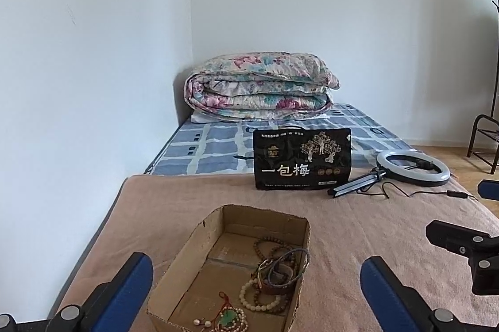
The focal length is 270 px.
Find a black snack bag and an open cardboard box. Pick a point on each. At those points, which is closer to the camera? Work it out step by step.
Black snack bag: at (303, 159), depth: about 63.8 cm
Open cardboard box: at (182, 269), depth: about 38.0 cm
Comparison: 38.0 < 63.8
Answer: open cardboard box
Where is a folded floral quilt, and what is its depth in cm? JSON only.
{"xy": [259, 86], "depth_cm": 124.1}
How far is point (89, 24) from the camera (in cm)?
45.0
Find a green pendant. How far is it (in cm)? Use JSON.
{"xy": [228, 319], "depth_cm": 33.0}
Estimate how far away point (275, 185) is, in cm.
66.4
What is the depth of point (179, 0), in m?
1.195
